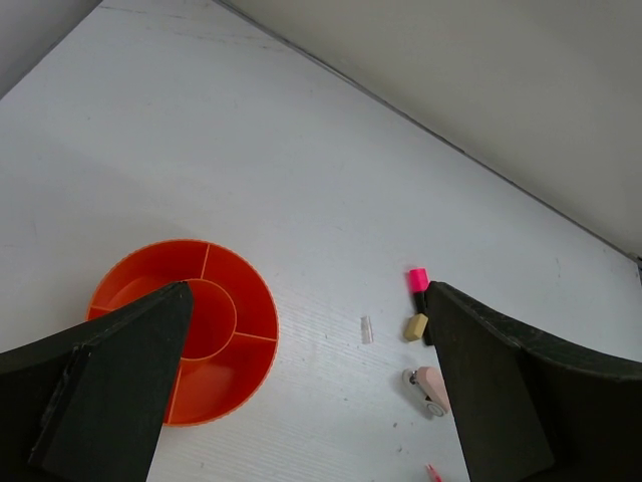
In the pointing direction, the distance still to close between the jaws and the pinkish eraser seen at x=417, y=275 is 9 in.
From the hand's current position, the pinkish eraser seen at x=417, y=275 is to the right.
